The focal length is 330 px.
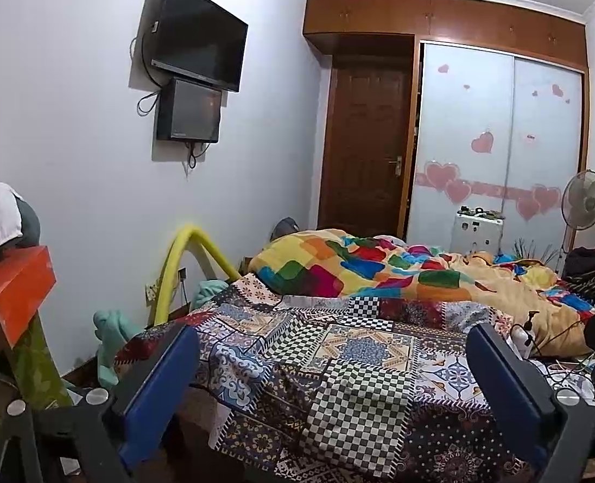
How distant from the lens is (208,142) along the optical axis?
1.637m

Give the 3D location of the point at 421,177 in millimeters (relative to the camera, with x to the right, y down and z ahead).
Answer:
(978, -510, 2494)

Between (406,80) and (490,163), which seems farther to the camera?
(406,80)

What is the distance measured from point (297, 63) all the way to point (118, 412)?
297.3 cm

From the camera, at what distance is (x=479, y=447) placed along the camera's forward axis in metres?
0.495

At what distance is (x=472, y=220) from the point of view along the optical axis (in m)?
2.087

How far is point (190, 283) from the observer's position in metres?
1.811

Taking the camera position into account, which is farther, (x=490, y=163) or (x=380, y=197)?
(x=380, y=197)

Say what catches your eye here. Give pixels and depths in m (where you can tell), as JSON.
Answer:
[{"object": "orange box", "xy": [1, 297]}, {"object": "patchwork bedspread", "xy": [333, 373], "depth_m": 0.685}]

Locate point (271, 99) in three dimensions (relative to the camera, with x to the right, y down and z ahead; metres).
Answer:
(-0.211, -1.062, 2.336)

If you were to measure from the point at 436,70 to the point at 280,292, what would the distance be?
87.36 inches

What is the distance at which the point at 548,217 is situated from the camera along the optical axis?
2154mm

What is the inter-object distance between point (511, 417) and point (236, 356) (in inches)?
25.61

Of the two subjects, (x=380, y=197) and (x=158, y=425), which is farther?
(x=380, y=197)

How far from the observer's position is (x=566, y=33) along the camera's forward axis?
5.572ft

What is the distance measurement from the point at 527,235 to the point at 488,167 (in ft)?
2.140

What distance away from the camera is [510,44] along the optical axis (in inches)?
76.51

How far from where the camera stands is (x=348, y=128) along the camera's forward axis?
3.225 metres
